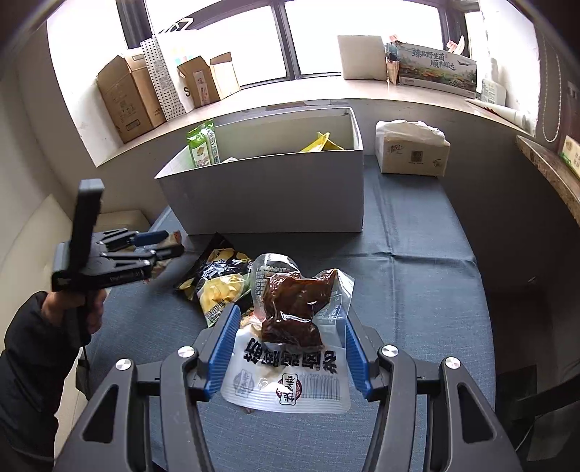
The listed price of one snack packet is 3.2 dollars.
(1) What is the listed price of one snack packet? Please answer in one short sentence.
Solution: The listed price of one snack packet is 3.2 dollars.
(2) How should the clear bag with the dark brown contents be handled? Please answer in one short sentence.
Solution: It should be gripped gently so that the thin packaging does not tear.
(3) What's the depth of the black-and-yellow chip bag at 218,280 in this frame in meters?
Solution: 0.242 m
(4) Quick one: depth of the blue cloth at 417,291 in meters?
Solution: 0.218 m
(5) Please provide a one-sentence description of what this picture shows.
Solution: A gripper is positioned at a clear bag with dark brown contents on a table with a dark blue-grey covering, near other packets and a large open box, while a person's hand holds a black device at the left.
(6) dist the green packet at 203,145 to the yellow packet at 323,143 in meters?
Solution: 0.209 m
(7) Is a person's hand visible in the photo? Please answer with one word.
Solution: Yes
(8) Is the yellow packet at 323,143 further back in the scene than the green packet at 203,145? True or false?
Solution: False
